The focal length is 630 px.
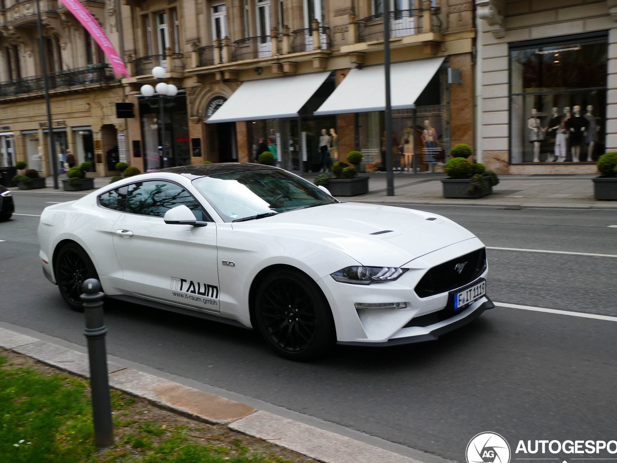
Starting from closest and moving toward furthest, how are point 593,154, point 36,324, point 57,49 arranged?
1. point 36,324
2. point 593,154
3. point 57,49

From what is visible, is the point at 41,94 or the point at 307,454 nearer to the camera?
the point at 307,454

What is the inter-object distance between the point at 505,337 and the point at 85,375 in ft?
10.7

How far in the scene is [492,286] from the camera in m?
6.77

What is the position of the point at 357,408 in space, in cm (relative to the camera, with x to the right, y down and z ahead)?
(31, 112, 399)

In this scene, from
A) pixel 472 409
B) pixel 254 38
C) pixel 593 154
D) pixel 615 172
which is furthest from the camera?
pixel 254 38

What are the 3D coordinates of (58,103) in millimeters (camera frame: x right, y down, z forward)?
(-15541, -7938, 38948)

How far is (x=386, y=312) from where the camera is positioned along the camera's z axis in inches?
171

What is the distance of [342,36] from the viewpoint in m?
25.1

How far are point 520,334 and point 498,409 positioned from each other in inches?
58.0

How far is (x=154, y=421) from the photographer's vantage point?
12.2 feet

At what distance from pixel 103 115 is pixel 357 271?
34.7 m

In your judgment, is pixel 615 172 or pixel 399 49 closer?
pixel 615 172

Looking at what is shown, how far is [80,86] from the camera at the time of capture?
3672 centimetres

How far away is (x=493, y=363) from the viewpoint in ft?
14.9

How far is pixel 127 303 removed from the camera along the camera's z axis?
685cm

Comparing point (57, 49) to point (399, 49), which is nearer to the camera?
point (399, 49)

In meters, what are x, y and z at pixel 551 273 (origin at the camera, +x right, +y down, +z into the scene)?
(2.79, 0.49, 7.22)

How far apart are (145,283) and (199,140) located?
85.9 feet

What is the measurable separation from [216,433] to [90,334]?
89 centimetres

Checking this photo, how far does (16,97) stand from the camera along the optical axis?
4151cm

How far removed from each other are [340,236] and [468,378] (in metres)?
1.33

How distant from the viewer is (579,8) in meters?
19.5
